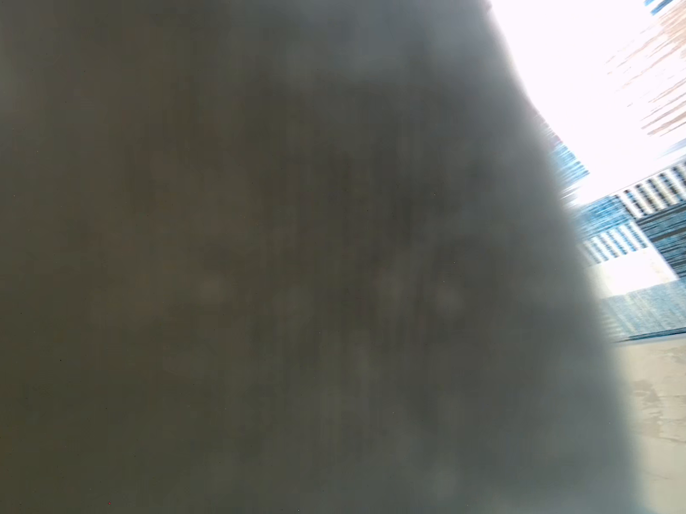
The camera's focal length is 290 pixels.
**Question:** Camera distance of the spot at pixel column 636, row 236?
**Answer:** Approximately 48 centimetres.

**Question:** What's the distance between the spot at pixel column 638, row 223 and the spot at pixel column 559, row 198?
**Answer:** Close to 62 centimetres.

**Question:** Where along the depth axis is the spot at pixel column 639, row 37, counting from the camera?
**Answer:** The depth is 33 centimetres.

